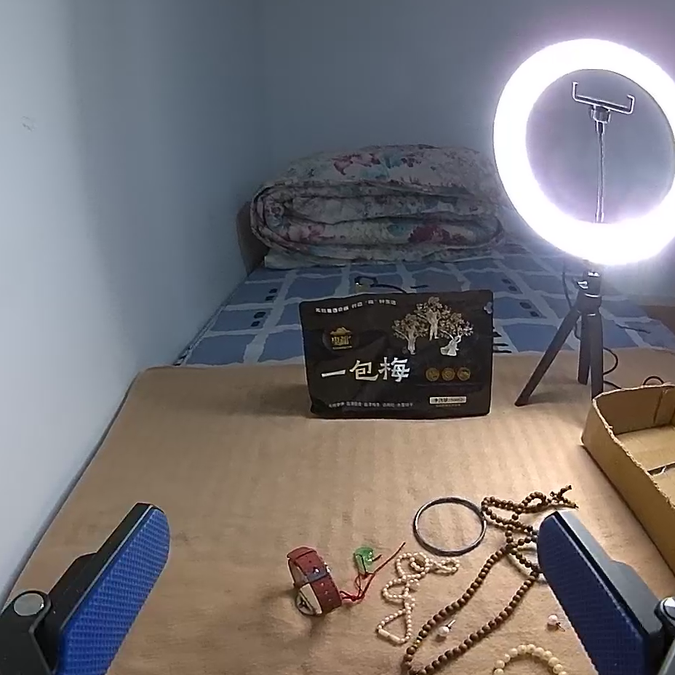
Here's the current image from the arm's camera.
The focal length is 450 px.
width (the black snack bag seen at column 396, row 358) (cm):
15.7
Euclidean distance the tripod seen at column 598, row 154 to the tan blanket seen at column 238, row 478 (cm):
54.7
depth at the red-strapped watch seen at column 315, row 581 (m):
0.315
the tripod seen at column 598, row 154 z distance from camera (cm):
39.3
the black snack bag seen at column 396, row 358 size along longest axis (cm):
23.8
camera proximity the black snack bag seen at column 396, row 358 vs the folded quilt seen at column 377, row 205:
black snack bag
